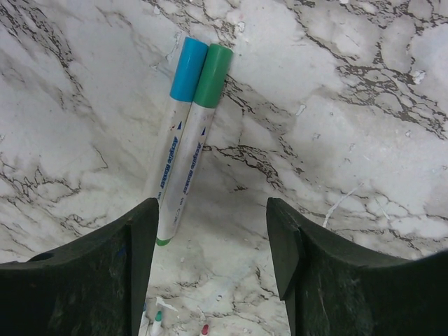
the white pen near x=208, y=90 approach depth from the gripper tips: 0.040 m
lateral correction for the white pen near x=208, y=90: left by 0.001 m
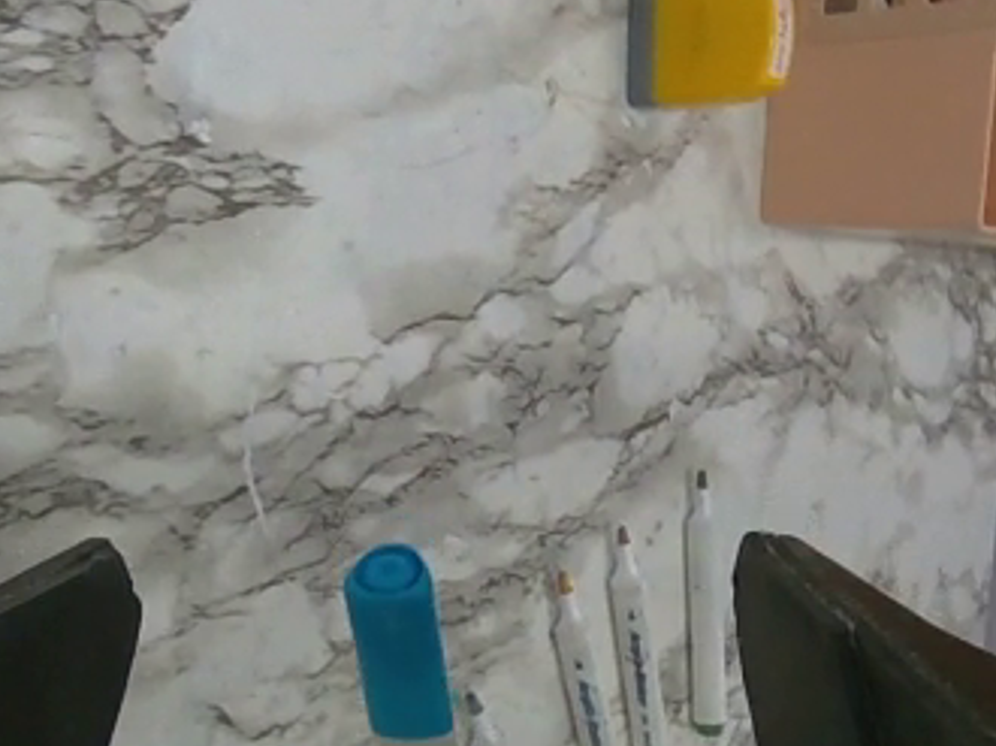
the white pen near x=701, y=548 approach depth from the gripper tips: 0.180 m
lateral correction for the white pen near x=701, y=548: right by 0.094 m
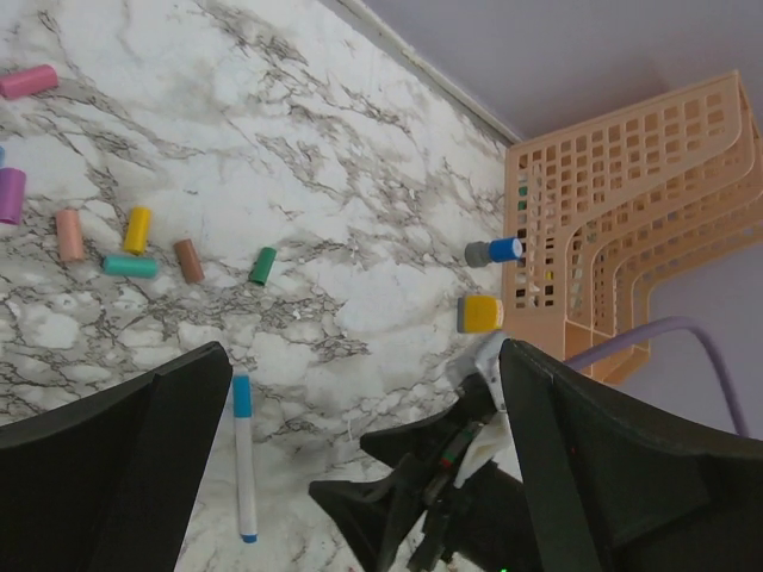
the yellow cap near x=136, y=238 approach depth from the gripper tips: 0.141 m
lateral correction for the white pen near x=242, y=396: left by 0.099 m
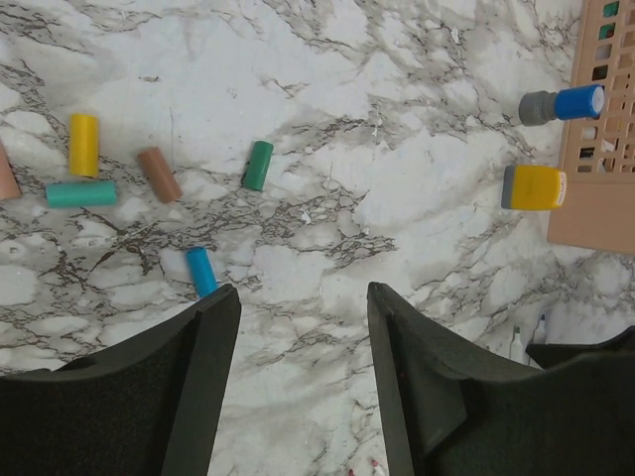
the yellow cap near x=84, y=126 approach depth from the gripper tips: 0.086 m
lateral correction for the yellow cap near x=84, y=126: left by 0.109 m
